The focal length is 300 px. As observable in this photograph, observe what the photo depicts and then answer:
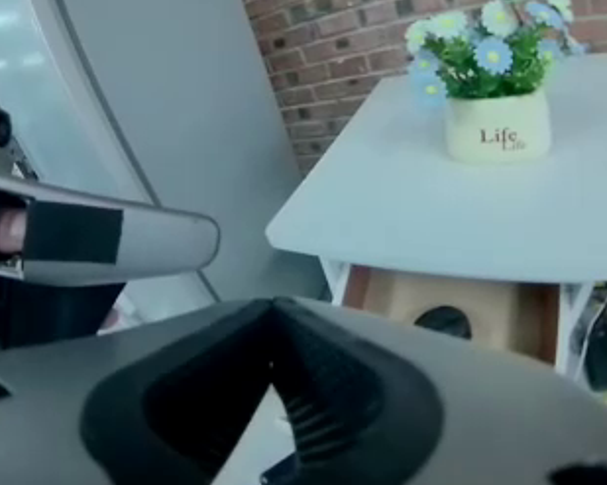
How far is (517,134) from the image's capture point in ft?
0.885

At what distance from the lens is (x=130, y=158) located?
1.449 ft

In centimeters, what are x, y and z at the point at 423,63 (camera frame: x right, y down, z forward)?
(13.1, -17.7, 26.2)

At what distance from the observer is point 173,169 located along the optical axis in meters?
0.528

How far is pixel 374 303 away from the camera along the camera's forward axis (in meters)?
0.512

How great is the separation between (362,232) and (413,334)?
222 millimetres

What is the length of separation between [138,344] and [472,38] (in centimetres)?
32.7

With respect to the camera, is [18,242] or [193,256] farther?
[193,256]

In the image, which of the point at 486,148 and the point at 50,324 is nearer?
the point at 50,324

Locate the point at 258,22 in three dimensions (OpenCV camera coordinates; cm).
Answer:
(-12.4, -62.6, 69.0)

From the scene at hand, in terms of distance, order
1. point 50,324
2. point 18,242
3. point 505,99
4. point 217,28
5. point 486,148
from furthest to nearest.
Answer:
point 217,28 > point 486,148 > point 505,99 > point 50,324 > point 18,242

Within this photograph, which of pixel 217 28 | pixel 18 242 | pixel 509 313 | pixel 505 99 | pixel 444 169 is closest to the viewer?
pixel 18 242

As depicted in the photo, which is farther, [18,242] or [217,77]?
[217,77]

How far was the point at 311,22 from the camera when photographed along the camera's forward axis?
643 mm

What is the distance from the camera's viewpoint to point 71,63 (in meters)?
0.303

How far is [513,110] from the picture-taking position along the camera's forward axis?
257 mm

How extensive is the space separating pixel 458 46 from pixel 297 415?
31.1 centimetres

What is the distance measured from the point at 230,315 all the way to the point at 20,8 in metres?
0.530

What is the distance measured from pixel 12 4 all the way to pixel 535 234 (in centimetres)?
72.3

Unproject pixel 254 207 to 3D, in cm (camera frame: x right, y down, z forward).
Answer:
(-12.8, -8.9, 77.2)

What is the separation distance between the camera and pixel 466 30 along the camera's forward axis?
0.676 ft

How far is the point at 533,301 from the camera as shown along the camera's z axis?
1.310ft

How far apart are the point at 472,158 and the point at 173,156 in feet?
1.635
